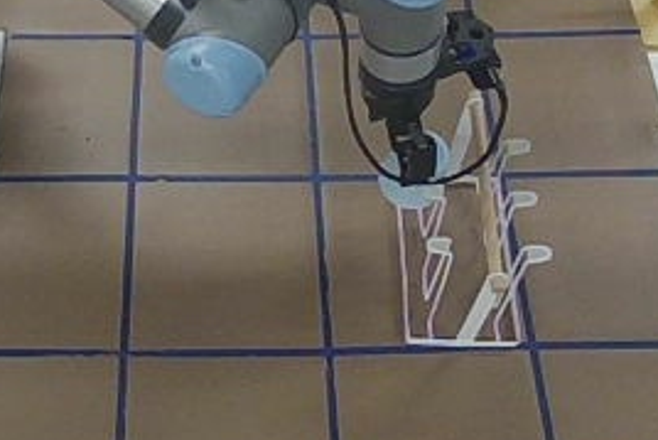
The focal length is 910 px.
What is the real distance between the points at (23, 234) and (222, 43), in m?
0.517
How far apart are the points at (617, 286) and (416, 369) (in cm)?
27.4
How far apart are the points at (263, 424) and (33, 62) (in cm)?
60.4
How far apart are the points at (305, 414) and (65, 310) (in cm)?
31.0
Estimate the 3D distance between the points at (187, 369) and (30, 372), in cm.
18.2
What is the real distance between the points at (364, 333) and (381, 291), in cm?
6.1
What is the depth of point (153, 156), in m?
1.192
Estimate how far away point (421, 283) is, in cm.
109.0
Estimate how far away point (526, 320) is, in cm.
106.7
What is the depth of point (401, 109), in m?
0.888
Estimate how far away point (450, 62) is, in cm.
85.7
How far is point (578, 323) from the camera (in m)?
1.072
